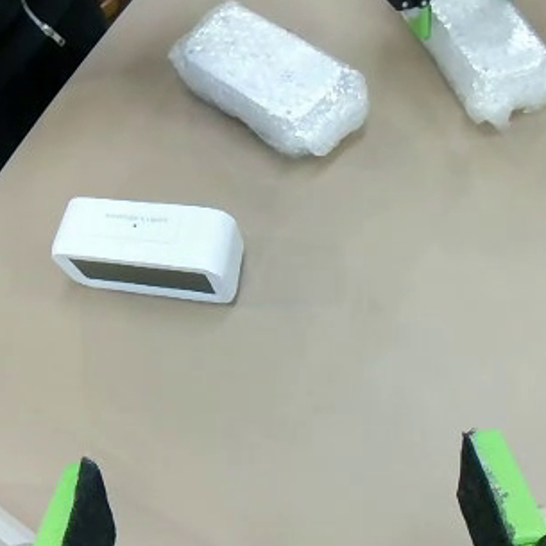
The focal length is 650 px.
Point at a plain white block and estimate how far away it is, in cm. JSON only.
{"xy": [151, 249], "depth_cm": 44.9}
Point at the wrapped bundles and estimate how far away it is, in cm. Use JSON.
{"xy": [271, 81], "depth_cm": 50.6}
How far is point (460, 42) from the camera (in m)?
0.49
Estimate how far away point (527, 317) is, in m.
0.46
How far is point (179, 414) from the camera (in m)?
0.48
